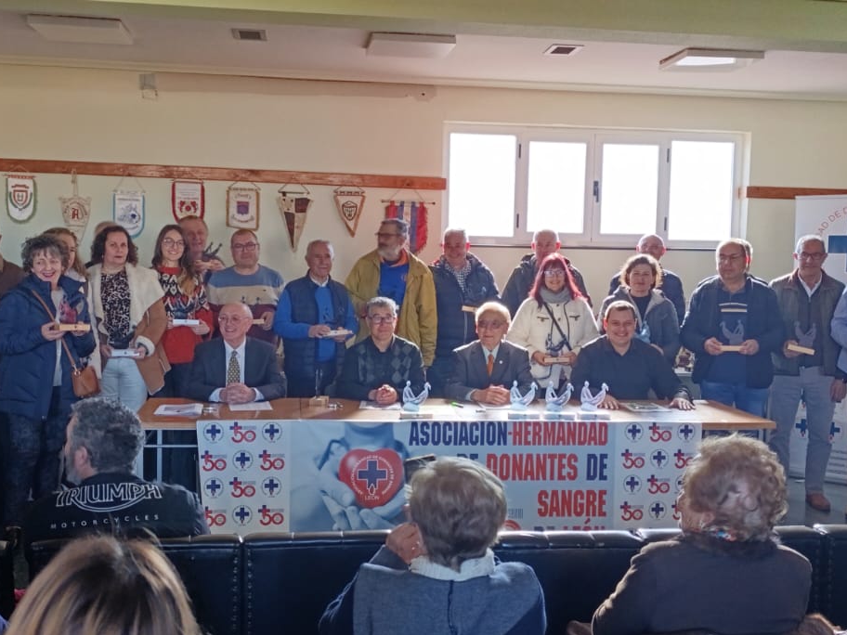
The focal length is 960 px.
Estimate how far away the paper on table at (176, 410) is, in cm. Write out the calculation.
Edges: (155, 410), (203, 410)
Real size ≈ 21.0 cm
Apparent size = 203 - 155 = 48 px
Distance from the camera = focal length * real size / apparent size = 960 * 21.0 / 48 = 420.0 cm
